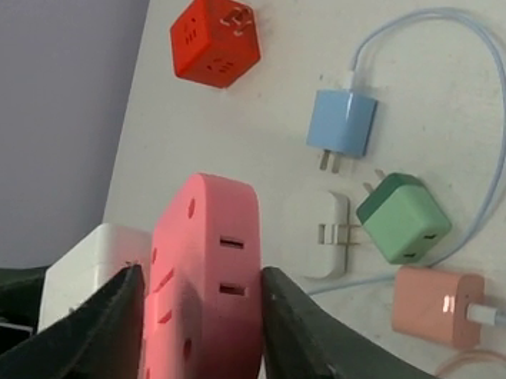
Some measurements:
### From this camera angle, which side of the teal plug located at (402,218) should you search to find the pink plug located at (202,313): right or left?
left

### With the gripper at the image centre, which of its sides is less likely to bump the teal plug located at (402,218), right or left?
left

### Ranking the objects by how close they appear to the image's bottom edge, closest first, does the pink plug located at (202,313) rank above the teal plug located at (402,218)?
yes

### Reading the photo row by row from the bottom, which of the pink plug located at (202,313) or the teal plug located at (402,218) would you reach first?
the pink plug

